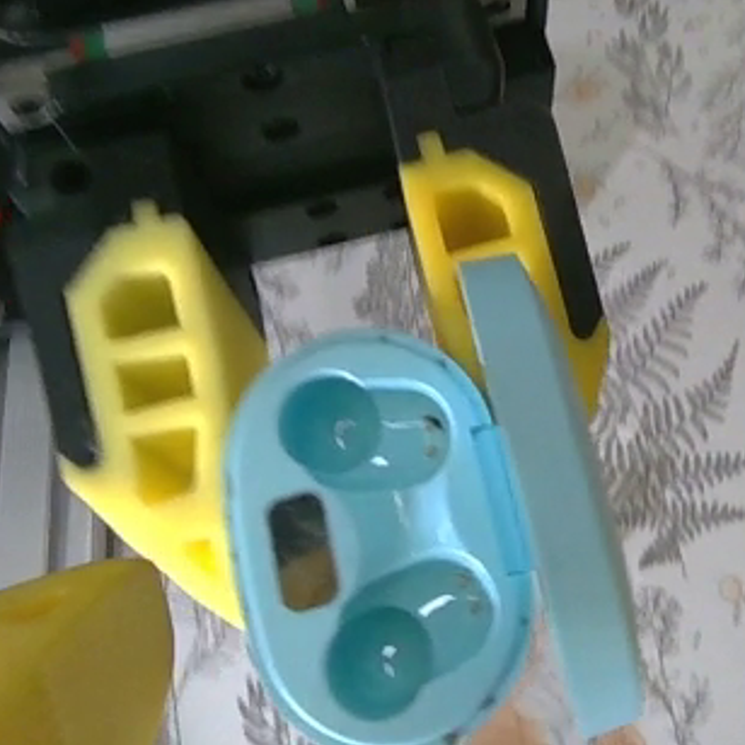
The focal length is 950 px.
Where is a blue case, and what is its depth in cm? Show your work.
Position in the image: (458, 501)
Edge pixels: (368, 332), (468, 731)
Size in pixels = √((468 − 368)² + (731 − 332)²) = 411 px
True size ≈ 5.6 cm
Depth = focal length × true size ÷ size in pixels = 950 × 5.6 ÷ 411 = 12.9 cm
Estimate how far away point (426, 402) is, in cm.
14.0
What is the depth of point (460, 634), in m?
0.129
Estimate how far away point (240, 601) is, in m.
0.129
